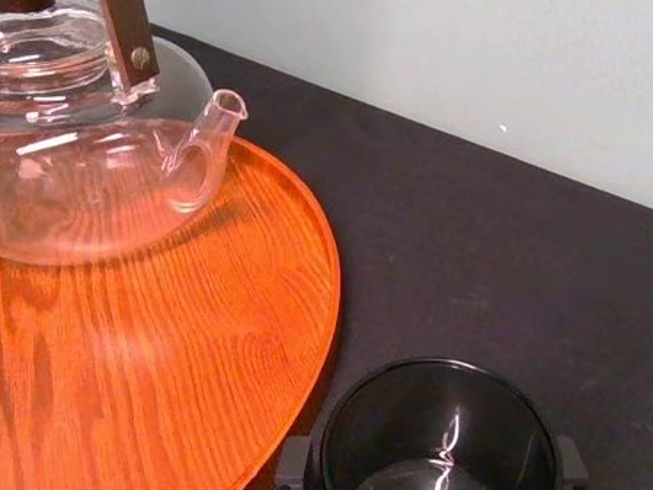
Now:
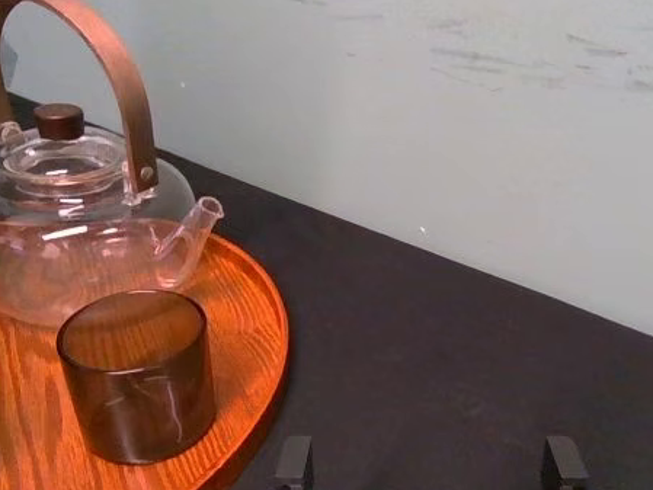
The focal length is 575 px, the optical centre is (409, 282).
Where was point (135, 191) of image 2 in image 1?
[127, 83]
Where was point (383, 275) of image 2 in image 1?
[456, 189]
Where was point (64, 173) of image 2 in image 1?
[34, 60]
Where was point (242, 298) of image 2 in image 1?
[280, 224]
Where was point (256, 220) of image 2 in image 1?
[296, 120]
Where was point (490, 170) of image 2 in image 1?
[603, 46]
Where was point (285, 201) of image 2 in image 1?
[331, 95]
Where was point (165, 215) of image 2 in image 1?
[175, 115]
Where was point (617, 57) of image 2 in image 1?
out of view
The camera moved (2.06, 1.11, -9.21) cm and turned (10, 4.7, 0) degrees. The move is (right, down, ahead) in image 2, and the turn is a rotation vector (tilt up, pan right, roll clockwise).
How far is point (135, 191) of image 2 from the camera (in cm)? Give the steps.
Same point in image 1: (127, 83)
Lens distortion: small
Corrected for the turn = (127, 83) rotated by (-10, -4.7, 0) degrees = (80, 184)
Shift in x = 80 - 135 = -55 px
Pixels from centre = 80 - 409 = -329 px
Depth = (focal length × move right - pixels from centre × move ahead) / shift = (575 × 2.06 - (-329) × (-9.21)) / (-55) = (1184.5 - 3030.09) / (-55) = -1845.59 / (-55) = 33.6 cm
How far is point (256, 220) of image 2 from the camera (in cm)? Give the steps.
Same point in image 1: (296, 120)
Lens distortion: small
Corrected for the turn = (296, 120) rotated by (-10, -4.7, 0) degrees = (251, 222)
Shift in x = 251 - 256 = -5 px, too small to triangulate
Depth ≈ 52.0 cm
